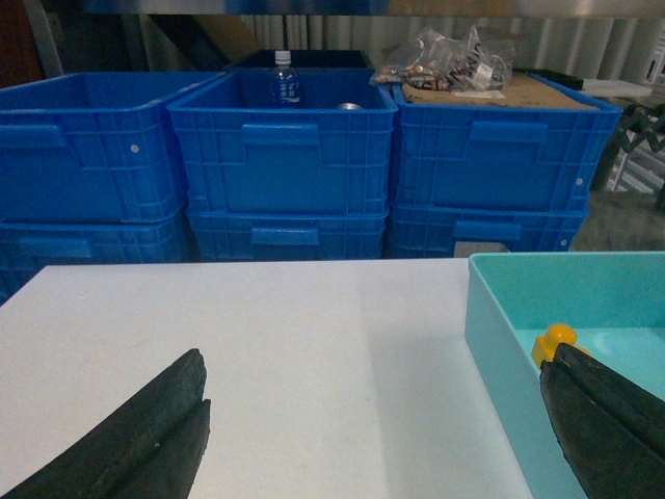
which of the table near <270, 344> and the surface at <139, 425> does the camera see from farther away table near <270, 344>
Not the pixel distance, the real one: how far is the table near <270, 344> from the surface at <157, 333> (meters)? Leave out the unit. 0.136
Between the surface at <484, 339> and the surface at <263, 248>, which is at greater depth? surface at <263, 248>
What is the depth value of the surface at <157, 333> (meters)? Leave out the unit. 0.486
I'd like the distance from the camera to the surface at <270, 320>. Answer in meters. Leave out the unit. 0.507
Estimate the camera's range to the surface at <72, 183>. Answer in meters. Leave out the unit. 0.577
